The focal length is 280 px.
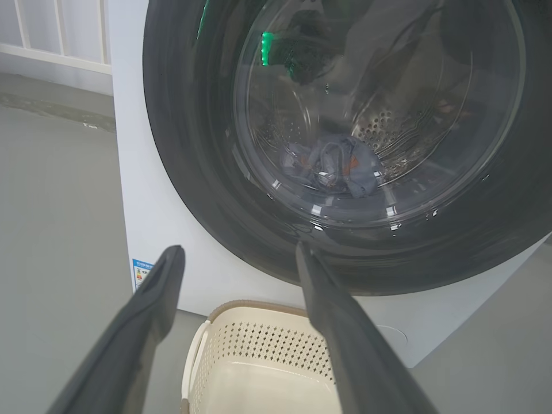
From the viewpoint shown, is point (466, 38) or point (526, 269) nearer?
point (466, 38)

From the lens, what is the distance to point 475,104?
313 millimetres

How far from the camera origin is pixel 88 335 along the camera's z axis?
46.4cm

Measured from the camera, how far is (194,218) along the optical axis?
407 mm

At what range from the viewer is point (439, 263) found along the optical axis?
0.359 meters

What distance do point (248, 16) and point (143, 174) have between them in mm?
240

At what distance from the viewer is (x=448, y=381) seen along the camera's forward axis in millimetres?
573

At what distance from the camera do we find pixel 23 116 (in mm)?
1021

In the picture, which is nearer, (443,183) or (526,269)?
(443,183)

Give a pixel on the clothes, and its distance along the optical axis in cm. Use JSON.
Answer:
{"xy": [335, 167], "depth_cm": 42.7}

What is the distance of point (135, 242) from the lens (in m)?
0.447

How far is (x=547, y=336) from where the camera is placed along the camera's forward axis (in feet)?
2.423

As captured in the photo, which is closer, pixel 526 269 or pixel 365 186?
pixel 365 186

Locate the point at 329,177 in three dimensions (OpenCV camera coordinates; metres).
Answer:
(0.080, -0.044, 0.432)

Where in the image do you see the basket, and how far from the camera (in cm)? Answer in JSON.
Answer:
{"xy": [255, 345], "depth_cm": 50.2}

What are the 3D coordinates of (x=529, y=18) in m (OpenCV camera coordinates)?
(0.215, -0.159, 0.239)

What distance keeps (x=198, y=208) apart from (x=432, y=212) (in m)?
0.293

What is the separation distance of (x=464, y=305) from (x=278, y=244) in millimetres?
314

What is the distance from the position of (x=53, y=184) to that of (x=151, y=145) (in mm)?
620
